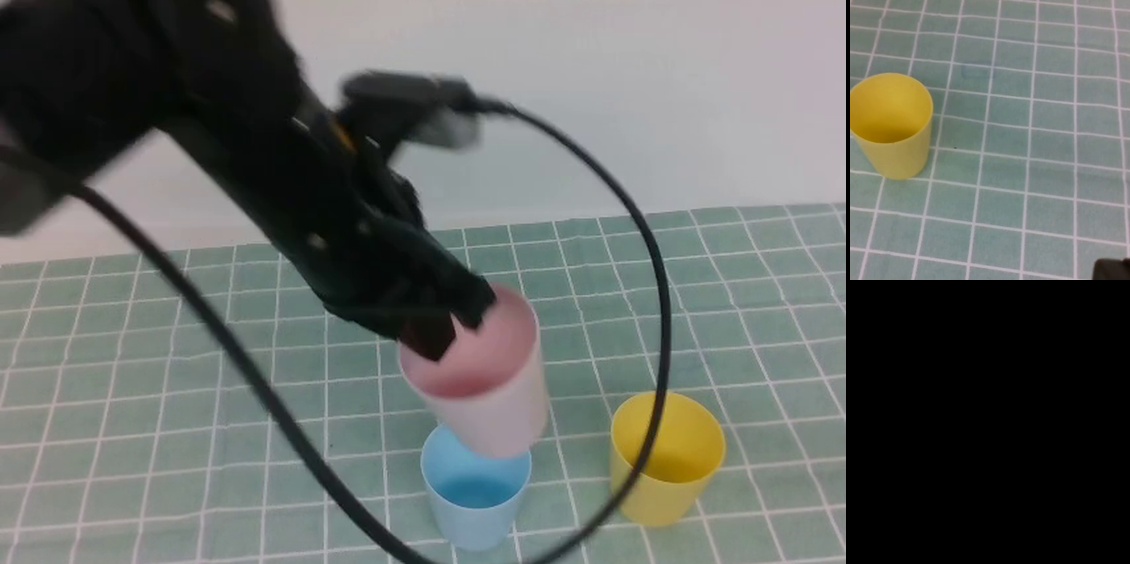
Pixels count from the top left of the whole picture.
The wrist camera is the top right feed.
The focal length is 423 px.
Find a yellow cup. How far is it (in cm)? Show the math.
Location: (890, 124)
Edges: (867, 79), (925, 165)
Size in pixels = sqrt((925 - 867)**2 + (165 - 79)**2) = 104 px
True size ~ 10.3 cm
Distance from the camera = focal length * true size / size in pixels = 423 * 10.3 / 104 = 41.9 cm
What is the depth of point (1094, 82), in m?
0.502
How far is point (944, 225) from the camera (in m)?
0.411
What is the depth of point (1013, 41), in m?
0.532
